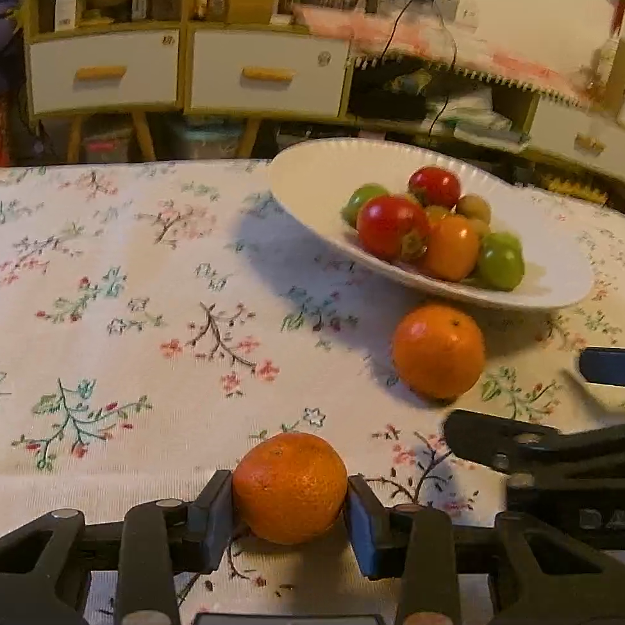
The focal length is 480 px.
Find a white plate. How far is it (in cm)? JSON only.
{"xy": [547, 283], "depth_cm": 25.1}
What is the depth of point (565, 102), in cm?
101.9
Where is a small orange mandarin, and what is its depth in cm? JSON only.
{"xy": [290, 488], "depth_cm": 13.2}
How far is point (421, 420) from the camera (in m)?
0.202
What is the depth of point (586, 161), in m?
1.149
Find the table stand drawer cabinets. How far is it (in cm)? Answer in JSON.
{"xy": [188, 72], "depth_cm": 92.5}
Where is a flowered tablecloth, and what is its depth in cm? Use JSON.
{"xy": [47, 334], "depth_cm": 21.1}
